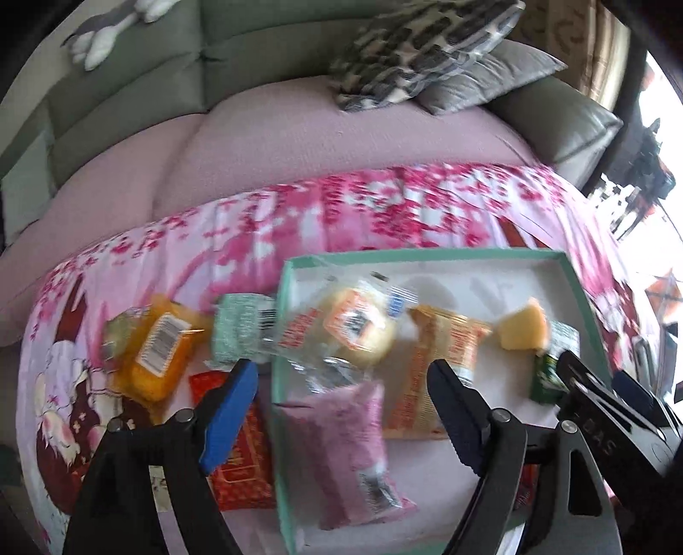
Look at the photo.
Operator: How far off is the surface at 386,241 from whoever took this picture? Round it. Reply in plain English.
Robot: That's 25 cm.
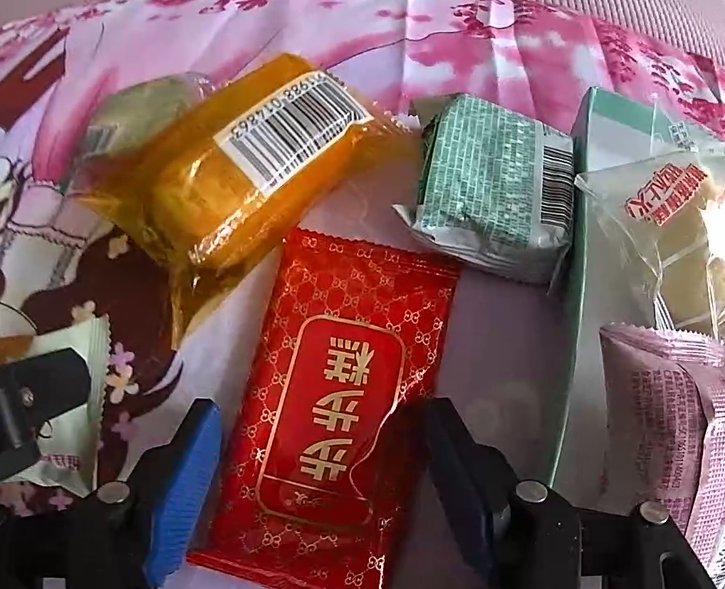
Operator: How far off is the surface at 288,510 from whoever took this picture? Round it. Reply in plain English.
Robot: That's 11 cm.
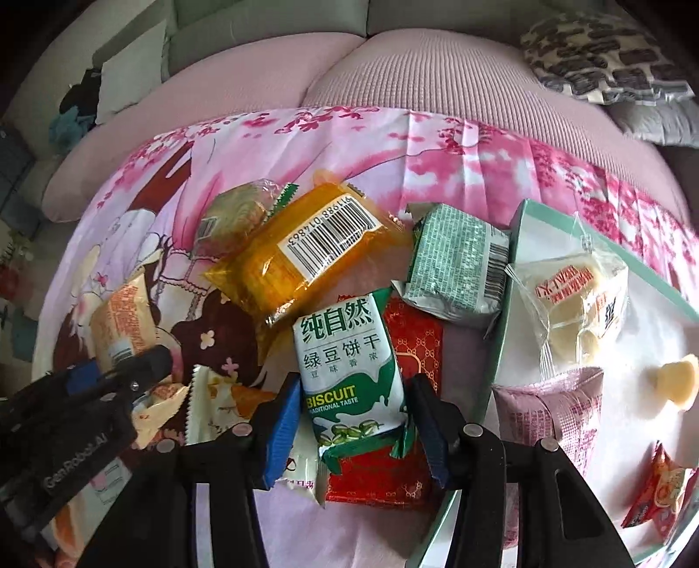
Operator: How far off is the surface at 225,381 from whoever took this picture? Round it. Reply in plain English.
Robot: That's 14 cm.
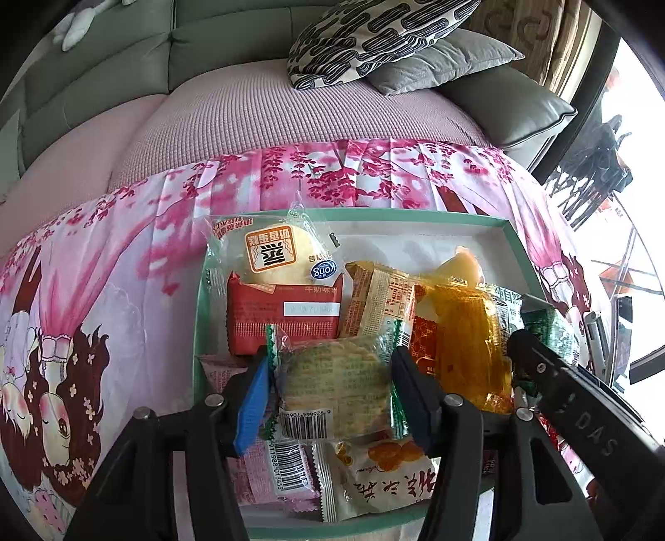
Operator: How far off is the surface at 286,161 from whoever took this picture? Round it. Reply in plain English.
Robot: That's 27 cm.
